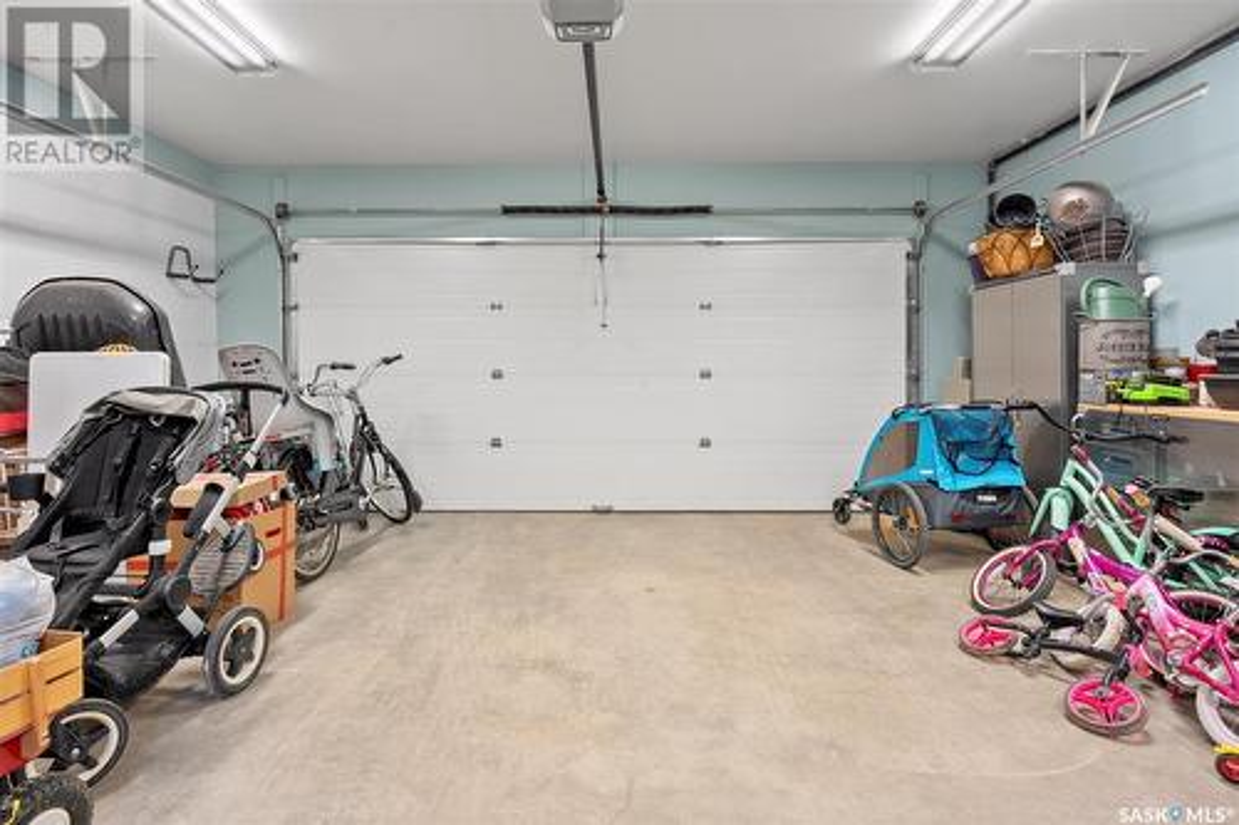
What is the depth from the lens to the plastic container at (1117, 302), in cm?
361.5
